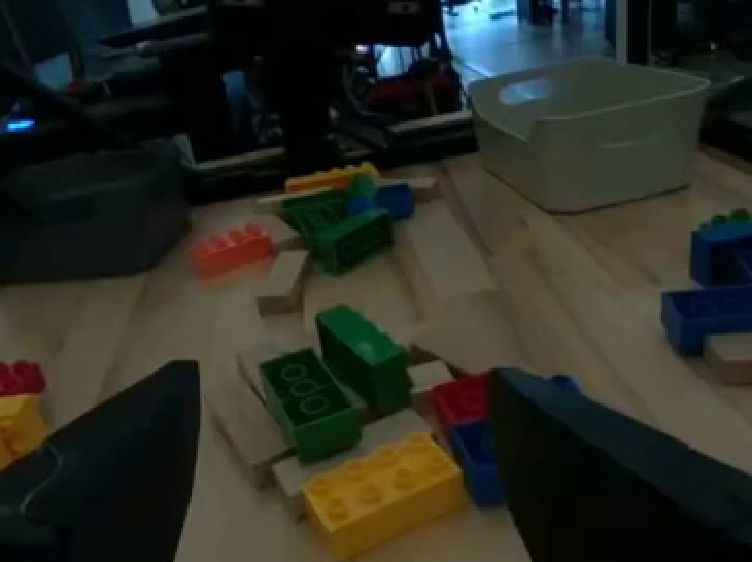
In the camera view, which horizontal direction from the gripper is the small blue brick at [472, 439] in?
right
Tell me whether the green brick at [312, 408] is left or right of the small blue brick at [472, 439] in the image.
left
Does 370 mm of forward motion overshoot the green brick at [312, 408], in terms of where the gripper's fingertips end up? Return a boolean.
true
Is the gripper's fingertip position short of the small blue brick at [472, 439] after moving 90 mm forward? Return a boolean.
true
